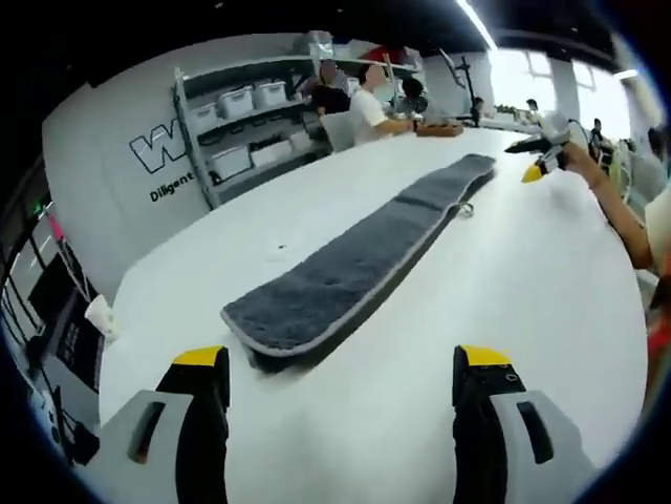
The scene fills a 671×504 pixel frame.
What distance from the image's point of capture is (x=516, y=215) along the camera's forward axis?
0.296 metres

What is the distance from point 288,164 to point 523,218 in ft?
8.925

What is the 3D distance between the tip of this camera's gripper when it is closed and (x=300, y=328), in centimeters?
8.1

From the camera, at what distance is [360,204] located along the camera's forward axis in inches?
18.10

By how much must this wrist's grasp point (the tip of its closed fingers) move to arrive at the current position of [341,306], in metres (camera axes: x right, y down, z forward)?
(0.004, 0.002, 0.087)

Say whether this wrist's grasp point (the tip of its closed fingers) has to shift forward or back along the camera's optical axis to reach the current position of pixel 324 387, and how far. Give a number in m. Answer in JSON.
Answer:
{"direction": "forward", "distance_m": 0.040}

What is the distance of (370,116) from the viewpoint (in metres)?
1.284

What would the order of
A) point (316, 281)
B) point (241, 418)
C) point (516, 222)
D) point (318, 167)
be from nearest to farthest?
point (241, 418)
point (316, 281)
point (516, 222)
point (318, 167)

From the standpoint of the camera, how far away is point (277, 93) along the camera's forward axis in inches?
68.03

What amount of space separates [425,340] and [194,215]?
2.558 metres

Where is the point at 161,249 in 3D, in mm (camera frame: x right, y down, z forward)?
(-642, -9, 614)

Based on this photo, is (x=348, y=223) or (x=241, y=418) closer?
(x=241, y=418)

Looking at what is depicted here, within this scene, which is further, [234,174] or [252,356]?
[234,174]

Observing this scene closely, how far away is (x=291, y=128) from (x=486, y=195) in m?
2.835

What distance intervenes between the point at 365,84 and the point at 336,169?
107.6 cm

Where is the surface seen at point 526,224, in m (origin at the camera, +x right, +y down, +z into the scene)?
(0.308, -0.045, 0.269)

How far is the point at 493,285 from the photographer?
203mm

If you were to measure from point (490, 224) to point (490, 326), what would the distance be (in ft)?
0.655

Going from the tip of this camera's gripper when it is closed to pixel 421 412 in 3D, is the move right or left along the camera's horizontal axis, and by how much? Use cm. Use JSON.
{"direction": "right", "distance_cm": 6.4}

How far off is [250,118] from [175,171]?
1071mm

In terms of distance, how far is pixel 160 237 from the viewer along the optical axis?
181.3 centimetres

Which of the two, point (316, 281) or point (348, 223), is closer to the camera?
point (316, 281)

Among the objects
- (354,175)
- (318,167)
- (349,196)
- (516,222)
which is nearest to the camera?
(516,222)

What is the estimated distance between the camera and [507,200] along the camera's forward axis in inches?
13.52

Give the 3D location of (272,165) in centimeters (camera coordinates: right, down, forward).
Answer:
(-68.9, -87.5, 206.8)

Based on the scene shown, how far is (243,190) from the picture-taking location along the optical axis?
91.54 inches

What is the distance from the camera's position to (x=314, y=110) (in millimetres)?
2580
